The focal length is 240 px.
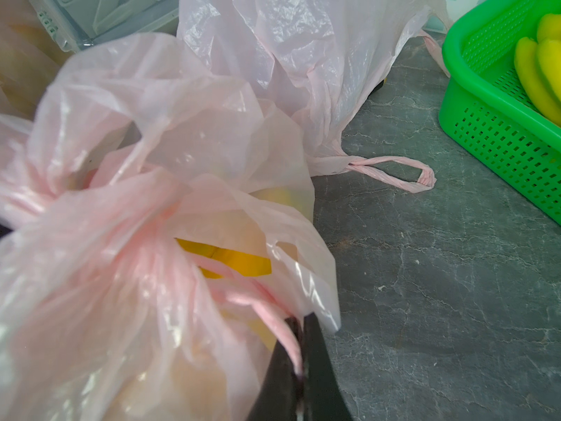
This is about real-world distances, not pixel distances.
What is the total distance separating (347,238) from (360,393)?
0.438ft

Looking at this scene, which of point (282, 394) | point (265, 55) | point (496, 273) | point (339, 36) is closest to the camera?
point (282, 394)

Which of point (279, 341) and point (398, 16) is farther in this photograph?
point (398, 16)

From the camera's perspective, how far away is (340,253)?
25.7 centimetres

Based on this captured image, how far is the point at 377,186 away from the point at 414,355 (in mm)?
167

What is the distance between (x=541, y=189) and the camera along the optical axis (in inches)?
8.82

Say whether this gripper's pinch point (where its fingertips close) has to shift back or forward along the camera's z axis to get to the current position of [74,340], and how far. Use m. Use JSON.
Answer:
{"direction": "back", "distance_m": 0.024}

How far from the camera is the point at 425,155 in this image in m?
0.288

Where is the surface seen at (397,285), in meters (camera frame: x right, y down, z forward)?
(0.122, 0.072, 0.238)

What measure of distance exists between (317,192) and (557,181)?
231 mm

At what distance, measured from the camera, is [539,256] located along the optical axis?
23.0cm

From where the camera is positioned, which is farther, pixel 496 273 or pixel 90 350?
pixel 496 273

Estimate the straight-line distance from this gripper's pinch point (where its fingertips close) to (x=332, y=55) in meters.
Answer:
0.191

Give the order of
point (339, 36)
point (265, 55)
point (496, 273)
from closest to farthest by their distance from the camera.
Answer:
point (339, 36) → point (265, 55) → point (496, 273)

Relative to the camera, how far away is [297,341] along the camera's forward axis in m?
0.079

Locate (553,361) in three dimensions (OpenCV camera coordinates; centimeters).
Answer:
(24.7, 12.7, 19.9)

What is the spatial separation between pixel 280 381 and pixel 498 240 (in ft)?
0.970

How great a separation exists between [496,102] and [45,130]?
29.6 centimetres

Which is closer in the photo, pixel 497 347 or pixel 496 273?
pixel 497 347

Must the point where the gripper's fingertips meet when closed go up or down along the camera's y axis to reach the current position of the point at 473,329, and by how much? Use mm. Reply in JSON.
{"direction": "down", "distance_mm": 58}

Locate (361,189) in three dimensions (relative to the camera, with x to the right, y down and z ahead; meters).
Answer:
(0.100, -0.025, 0.282)

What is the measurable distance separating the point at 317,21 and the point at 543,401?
349 millimetres

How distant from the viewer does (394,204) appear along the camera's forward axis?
270 millimetres

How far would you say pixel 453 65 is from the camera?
216 millimetres

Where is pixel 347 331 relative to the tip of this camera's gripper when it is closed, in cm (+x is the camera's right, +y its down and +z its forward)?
(5.9, 6.2, 13.3)

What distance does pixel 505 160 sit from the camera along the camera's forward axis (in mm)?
236

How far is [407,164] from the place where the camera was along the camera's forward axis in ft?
0.884
